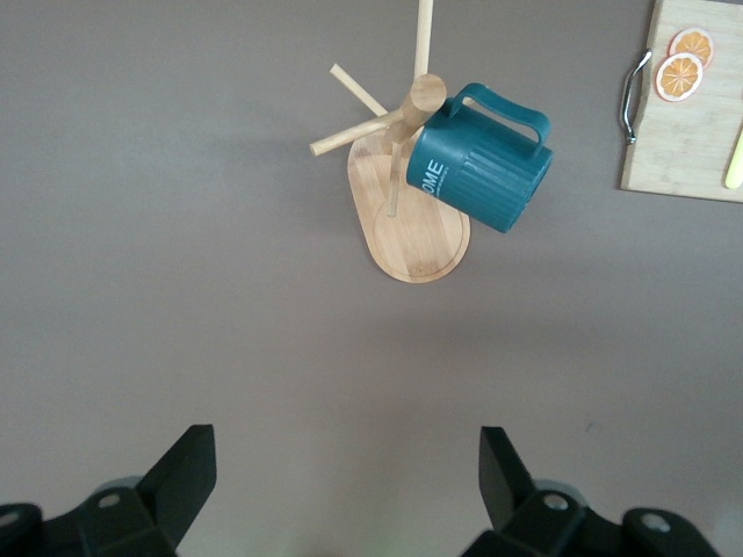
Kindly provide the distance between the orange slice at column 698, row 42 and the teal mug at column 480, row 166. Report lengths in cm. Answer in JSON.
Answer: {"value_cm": 45.1}
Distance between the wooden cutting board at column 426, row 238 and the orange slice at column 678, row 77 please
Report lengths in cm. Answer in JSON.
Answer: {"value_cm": 37.9}
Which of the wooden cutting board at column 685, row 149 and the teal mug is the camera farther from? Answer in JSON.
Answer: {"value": "wooden cutting board"}
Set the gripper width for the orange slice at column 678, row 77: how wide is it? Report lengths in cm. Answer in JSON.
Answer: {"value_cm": 5.9}
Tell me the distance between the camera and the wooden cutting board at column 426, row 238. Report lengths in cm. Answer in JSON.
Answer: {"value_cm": 59.8}
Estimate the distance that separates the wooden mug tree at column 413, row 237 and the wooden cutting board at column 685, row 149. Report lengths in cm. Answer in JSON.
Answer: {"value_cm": 37.9}
